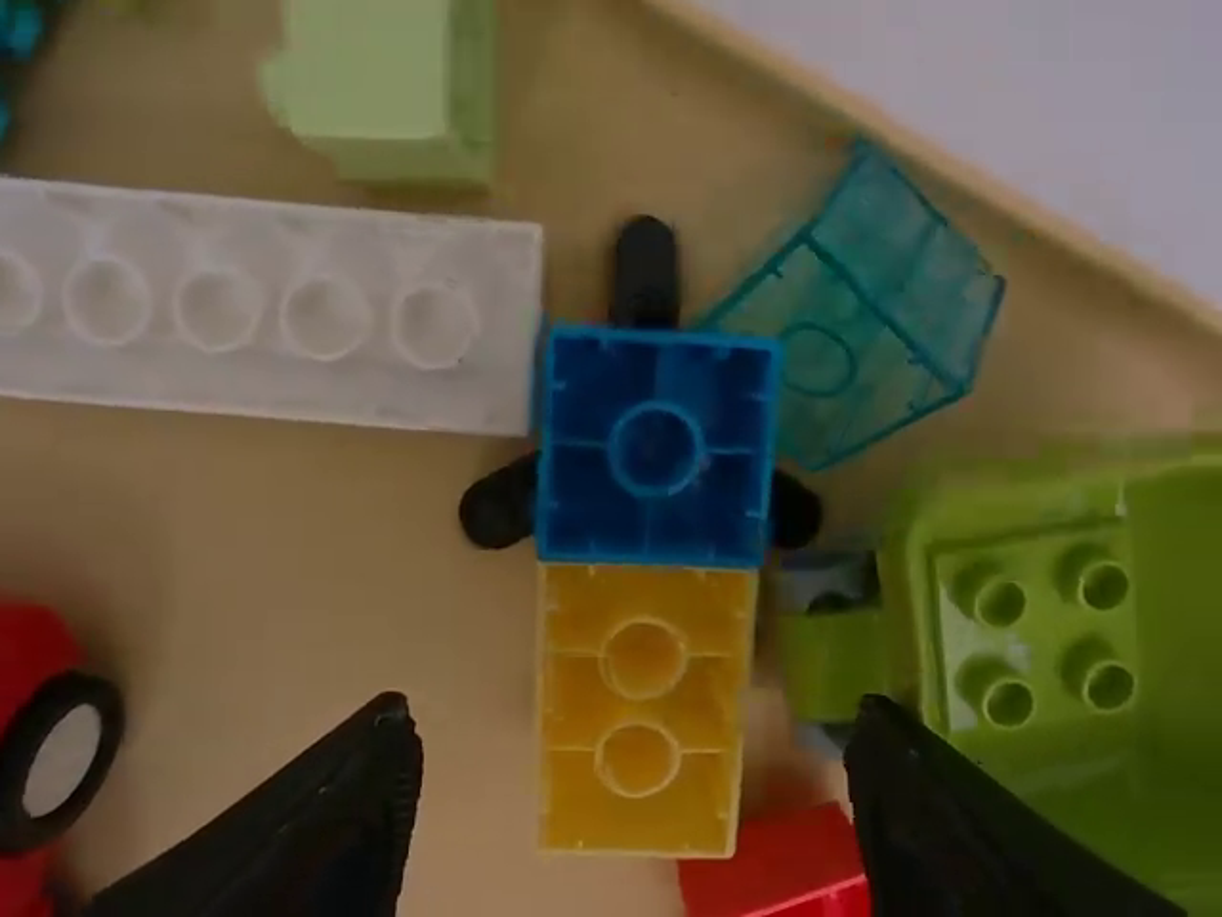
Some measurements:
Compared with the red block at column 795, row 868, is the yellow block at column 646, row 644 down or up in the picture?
up

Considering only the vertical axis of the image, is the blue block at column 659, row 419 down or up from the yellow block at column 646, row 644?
up

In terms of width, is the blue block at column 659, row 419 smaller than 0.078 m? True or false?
True.

